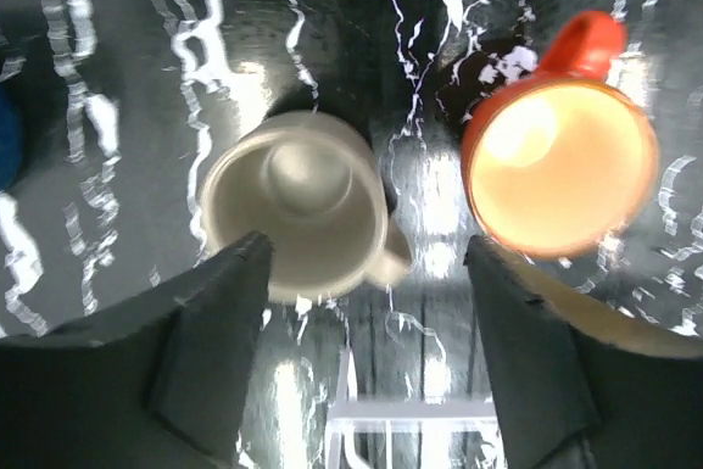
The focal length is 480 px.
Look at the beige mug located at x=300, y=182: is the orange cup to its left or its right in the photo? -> Right
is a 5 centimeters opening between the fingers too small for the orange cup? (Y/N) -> Y
